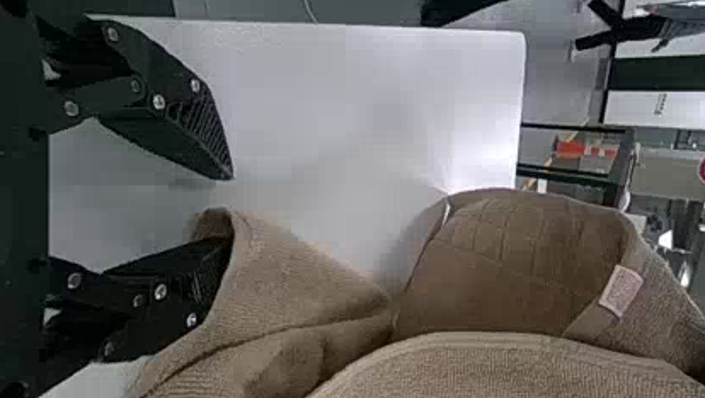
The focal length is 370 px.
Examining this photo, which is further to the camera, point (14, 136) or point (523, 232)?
point (523, 232)

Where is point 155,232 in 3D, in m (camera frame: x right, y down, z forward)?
(-0.087, 0.015, 0.164)

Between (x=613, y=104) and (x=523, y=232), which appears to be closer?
(x=523, y=232)

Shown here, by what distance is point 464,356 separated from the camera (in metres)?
0.211

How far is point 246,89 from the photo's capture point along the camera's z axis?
18.9 cm

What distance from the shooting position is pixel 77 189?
0.138 meters

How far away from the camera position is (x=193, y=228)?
7.09 inches

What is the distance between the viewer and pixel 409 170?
338 millimetres

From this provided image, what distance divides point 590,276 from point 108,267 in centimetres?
31.3

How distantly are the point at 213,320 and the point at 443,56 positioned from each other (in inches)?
11.77

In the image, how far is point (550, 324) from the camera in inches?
11.13

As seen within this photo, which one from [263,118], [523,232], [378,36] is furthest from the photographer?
[523,232]

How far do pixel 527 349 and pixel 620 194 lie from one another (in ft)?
5.135

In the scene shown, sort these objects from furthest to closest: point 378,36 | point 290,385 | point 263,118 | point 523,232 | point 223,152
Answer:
point 523,232
point 378,36
point 290,385
point 263,118
point 223,152

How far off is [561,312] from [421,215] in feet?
0.492

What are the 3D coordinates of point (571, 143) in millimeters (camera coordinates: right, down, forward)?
(3182, -807, 5294)

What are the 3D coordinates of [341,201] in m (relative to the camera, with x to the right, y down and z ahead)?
(-0.008, 0.002, 0.265)

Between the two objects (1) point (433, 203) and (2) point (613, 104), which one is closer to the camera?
(1) point (433, 203)

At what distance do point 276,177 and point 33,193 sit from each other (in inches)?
4.81

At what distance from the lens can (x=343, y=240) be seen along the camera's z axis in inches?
10.75

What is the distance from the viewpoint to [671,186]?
498.7cm

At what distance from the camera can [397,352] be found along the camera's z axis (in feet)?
0.689

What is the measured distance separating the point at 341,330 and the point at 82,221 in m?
0.181
